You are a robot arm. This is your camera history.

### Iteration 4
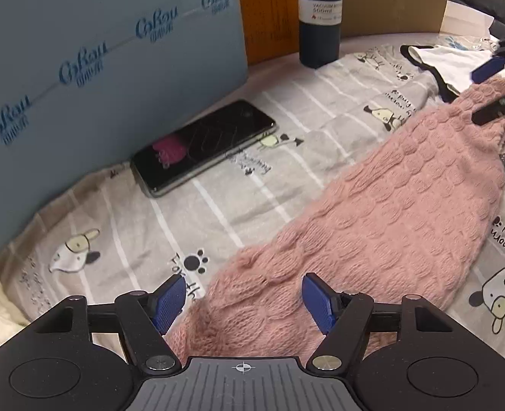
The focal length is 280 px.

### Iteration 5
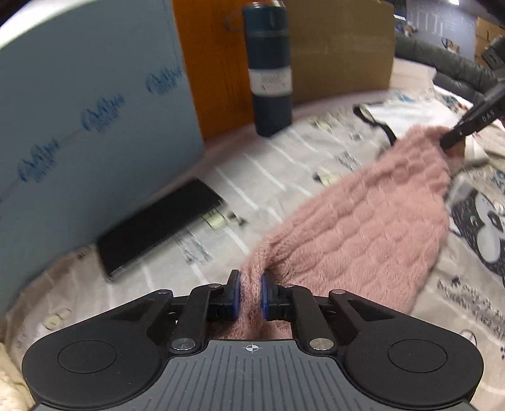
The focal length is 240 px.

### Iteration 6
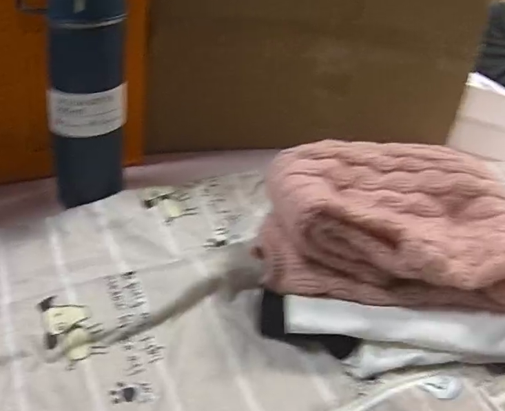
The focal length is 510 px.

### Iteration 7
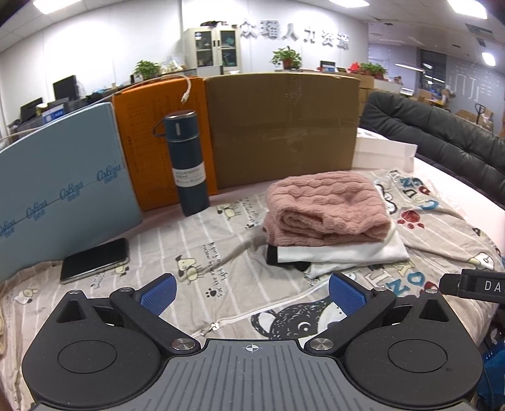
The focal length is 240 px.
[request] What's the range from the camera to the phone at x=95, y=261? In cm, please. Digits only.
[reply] 37.3
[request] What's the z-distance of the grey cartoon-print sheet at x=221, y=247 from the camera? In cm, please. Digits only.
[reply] 38.7
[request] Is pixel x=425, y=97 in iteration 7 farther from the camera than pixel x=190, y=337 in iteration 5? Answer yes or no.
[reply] yes
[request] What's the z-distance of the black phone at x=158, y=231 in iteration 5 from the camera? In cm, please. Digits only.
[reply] 25.1
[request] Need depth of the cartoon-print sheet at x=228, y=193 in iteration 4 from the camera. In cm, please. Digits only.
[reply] 27.2
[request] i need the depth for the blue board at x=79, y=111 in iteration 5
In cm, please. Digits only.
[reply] 16.2
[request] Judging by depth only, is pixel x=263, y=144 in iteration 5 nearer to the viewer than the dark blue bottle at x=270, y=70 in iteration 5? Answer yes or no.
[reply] no
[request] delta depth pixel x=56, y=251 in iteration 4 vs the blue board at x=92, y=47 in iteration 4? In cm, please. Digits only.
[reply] 4.6
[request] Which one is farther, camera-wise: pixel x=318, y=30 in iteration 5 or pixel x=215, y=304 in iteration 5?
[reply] pixel x=318, y=30 in iteration 5
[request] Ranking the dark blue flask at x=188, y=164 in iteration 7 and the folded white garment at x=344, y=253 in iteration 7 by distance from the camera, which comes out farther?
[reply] dark blue flask
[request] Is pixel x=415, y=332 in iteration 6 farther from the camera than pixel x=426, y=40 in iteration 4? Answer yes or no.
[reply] no
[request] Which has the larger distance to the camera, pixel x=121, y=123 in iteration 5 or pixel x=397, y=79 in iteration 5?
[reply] pixel x=397, y=79 in iteration 5
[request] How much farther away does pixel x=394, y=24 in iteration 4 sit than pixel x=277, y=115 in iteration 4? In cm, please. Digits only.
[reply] 13.2
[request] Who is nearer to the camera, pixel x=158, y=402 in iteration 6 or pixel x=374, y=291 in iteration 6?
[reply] pixel x=158, y=402 in iteration 6
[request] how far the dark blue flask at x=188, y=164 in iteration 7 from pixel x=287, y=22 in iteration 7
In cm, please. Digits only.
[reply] 482.4
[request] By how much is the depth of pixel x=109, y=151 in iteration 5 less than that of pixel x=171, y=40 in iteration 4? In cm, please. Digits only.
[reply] 3.9
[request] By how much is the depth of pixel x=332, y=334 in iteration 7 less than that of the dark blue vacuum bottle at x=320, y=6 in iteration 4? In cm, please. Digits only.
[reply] 23.8
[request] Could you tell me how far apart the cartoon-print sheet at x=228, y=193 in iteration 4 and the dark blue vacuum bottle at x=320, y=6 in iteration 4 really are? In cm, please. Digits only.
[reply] 28.0
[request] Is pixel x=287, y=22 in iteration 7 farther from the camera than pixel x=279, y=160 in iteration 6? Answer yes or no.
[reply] yes
